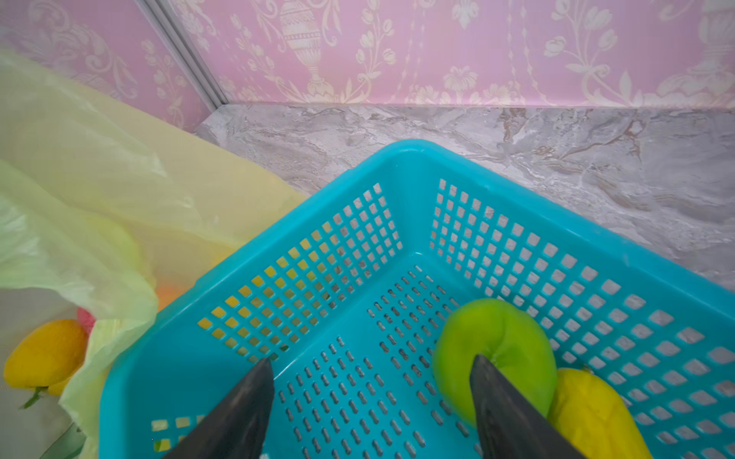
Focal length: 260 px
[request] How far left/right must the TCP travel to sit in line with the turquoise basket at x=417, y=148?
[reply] Right 4.1 cm
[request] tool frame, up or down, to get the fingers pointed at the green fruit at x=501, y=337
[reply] Down
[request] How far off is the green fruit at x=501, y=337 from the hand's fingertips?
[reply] 9.4 cm
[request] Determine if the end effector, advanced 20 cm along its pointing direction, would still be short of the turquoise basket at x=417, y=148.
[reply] No
